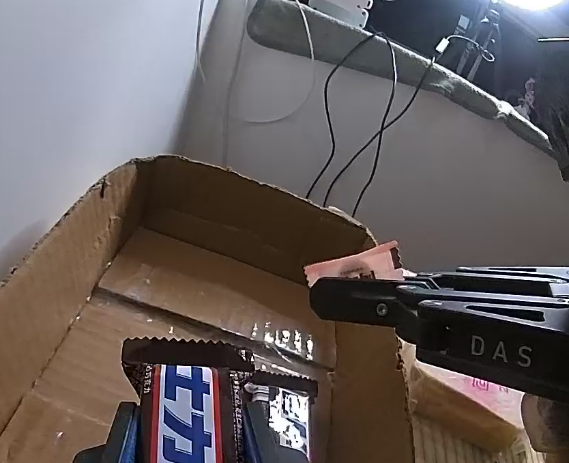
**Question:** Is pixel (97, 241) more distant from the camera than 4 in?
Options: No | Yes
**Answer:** Yes

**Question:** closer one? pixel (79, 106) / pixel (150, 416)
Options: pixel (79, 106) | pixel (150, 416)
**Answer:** pixel (150, 416)

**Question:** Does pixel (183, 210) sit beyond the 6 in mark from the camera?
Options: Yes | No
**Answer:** Yes

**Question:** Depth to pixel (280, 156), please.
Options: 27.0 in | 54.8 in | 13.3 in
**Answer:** 27.0 in

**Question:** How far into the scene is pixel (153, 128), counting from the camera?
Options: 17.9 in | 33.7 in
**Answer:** 17.9 in

